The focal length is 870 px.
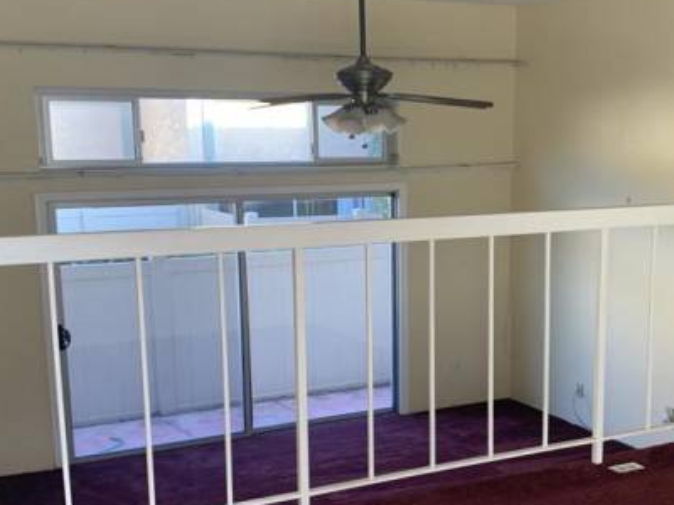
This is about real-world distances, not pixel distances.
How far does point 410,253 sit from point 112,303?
8.07 feet

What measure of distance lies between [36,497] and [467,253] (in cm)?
393

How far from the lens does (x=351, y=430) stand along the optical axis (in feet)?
23.7

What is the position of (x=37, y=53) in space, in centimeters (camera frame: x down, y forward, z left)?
(-133, 616, 199)

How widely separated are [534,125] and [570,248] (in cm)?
116

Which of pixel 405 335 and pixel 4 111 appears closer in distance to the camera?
pixel 4 111

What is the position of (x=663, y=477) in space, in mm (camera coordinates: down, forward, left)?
(739, 2747, -1071)

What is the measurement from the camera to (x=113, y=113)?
254 inches

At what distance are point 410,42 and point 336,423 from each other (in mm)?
3226

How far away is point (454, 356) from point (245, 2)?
343 cm

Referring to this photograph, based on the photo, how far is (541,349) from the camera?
729 cm

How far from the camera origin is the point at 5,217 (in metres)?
6.19

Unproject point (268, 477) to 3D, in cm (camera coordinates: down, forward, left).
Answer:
(162, 627, 48)

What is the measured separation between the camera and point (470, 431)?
281 inches

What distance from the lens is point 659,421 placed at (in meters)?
5.87

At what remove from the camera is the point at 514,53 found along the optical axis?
7.52 m

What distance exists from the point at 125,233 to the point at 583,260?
5133 millimetres

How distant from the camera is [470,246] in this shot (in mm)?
7647

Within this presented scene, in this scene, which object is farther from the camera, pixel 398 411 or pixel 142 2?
pixel 398 411

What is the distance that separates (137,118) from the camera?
6499 millimetres

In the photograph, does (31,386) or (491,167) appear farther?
(491,167)
